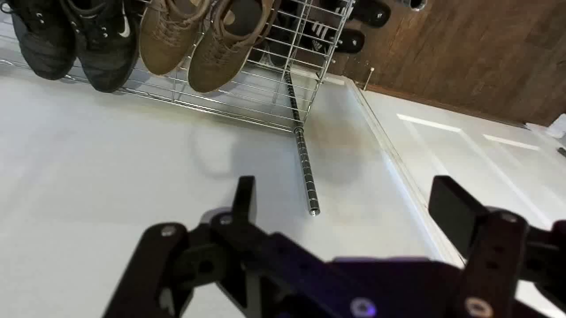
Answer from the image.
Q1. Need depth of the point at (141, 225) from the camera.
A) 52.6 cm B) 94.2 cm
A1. A

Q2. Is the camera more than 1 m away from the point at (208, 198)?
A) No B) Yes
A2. A

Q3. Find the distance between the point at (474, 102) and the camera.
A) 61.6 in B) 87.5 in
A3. A

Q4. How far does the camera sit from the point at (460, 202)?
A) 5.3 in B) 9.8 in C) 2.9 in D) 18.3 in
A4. A

